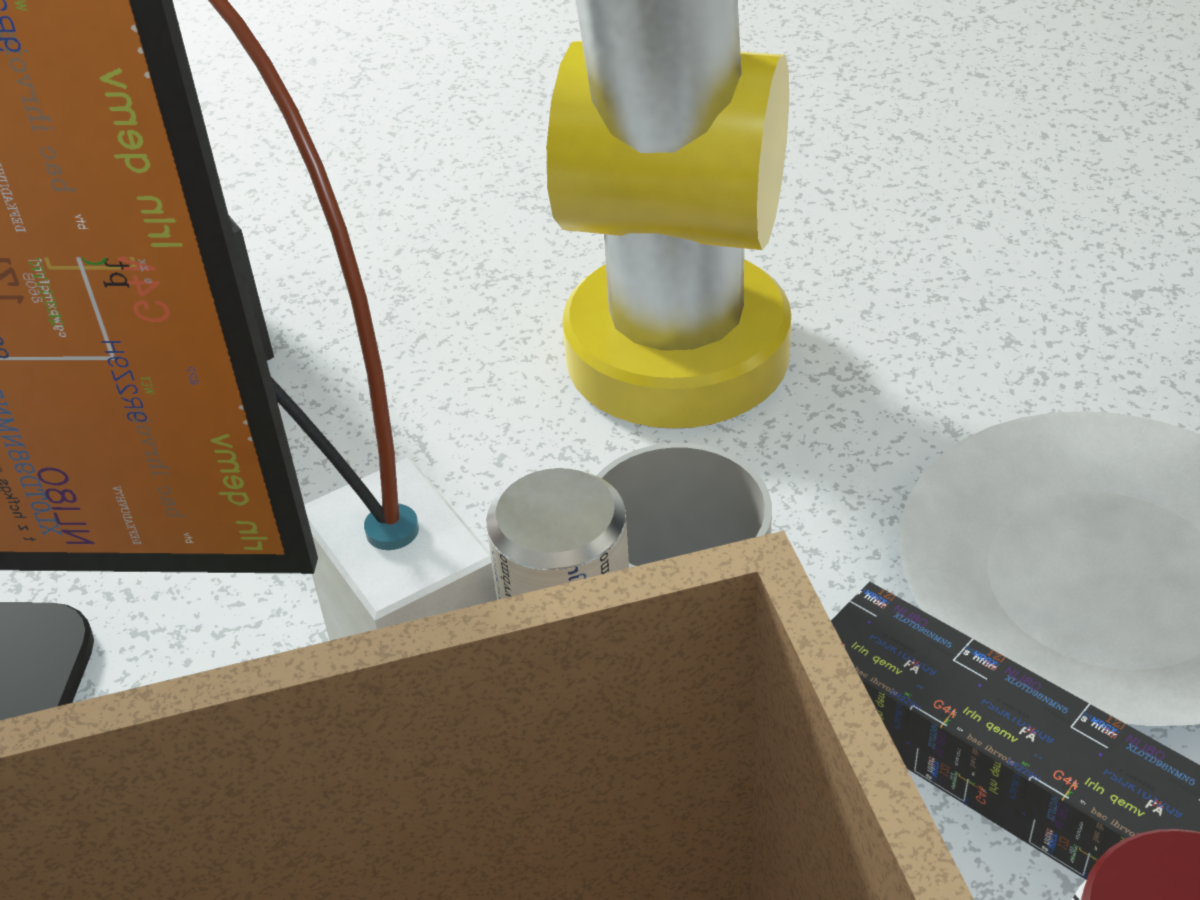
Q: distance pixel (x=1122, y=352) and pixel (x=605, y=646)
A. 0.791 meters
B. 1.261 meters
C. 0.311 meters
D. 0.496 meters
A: D. 0.496 meters
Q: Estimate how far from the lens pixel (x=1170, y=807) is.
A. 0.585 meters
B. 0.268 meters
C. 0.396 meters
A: A. 0.585 meters
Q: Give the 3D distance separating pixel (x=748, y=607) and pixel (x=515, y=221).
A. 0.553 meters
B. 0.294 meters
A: A. 0.553 meters
